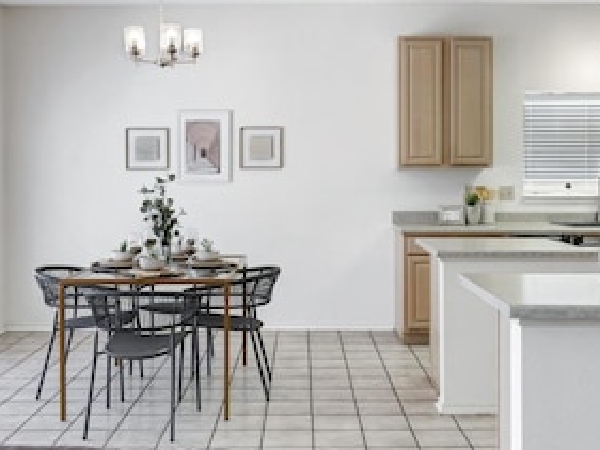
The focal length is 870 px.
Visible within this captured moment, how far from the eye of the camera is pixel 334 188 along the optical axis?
23.1 feet

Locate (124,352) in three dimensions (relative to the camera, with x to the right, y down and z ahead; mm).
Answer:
(-836, 610, 4211)

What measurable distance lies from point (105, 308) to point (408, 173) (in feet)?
10.3

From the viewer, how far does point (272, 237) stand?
278 inches

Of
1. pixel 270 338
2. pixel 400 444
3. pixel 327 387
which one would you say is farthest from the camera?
pixel 270 338

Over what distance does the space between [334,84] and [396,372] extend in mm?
2518

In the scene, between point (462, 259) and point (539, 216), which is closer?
point (462, 259)

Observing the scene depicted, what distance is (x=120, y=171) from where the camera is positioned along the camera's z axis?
23.2 ft

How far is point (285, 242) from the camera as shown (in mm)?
7062

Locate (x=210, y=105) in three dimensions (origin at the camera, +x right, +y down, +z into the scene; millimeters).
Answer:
(-722, -968, 7015)

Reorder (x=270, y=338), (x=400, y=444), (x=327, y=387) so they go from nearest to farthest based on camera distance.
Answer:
1. (x=400, y=444)
2. (x=327, y=387)
3. (x=270, y=338)

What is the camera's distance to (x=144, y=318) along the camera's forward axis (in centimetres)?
567

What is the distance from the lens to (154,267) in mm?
4739

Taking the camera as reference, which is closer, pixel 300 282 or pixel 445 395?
pixel 445 395

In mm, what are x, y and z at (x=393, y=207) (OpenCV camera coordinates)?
(764, -141, 7038)

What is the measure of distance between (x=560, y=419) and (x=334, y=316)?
4428 millimetres

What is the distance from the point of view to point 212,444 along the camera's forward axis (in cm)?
413

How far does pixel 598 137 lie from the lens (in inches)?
279

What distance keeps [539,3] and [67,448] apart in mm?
6234

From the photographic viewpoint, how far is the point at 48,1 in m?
6.79

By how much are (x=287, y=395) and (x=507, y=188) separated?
295 cm

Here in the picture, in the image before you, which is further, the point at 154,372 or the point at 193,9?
the point at 193,9

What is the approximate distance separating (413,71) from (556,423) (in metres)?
4.44
